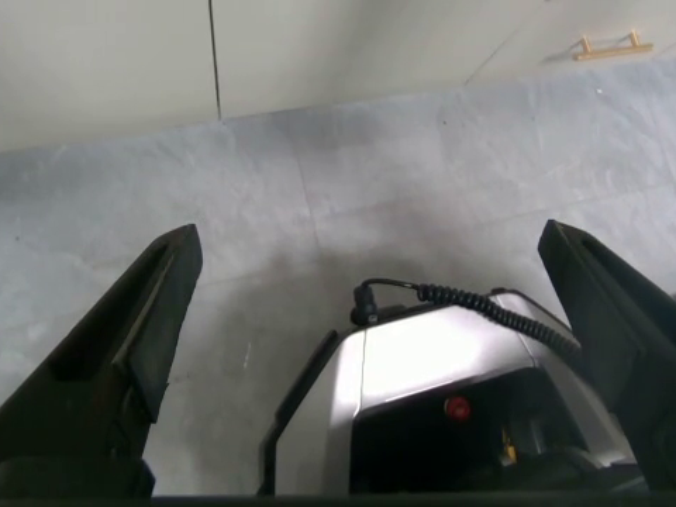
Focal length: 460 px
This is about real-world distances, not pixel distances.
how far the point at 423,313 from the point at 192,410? 15.9 inches
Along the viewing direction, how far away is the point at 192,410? 27.9 inches
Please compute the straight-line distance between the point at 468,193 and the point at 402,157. 5.6 inches
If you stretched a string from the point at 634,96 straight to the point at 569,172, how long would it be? 10.4 inches
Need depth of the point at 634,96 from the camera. 39.5 inches
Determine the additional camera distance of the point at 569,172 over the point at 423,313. 15.0 inches
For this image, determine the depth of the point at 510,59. 29.7 inches
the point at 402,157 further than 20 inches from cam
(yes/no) yes
